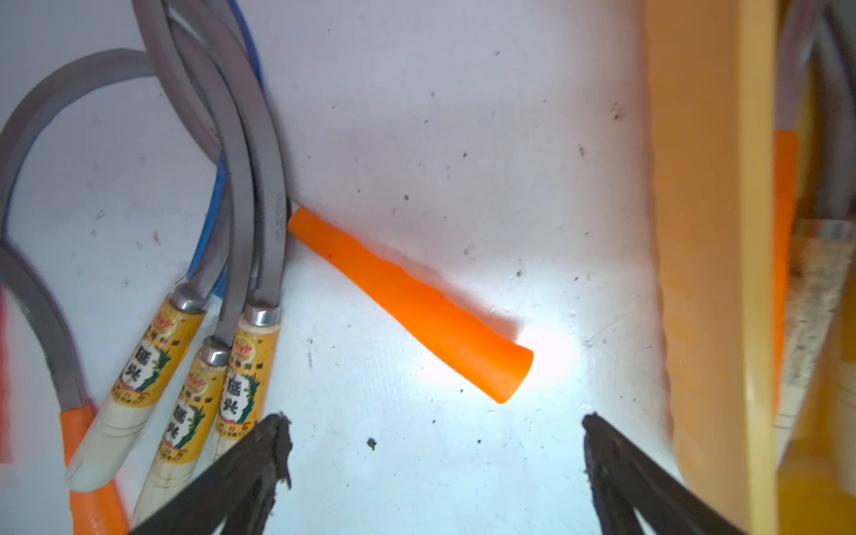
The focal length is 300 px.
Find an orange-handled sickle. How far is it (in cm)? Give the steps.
Position in the image: (488, 359)
Opposite edges: (293, 234), (522, 381)
Size in pixels = sqrt((522 - 293)^2 + (381 - 234)^2) = 272 px
True size: about 14.1 cm
Depth = focal length * true size / size in pixels = 300 * 14.1 / 272 = 15.6 cm
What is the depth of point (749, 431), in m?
0.10
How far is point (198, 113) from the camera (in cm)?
15.9
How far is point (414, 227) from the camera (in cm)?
16.3
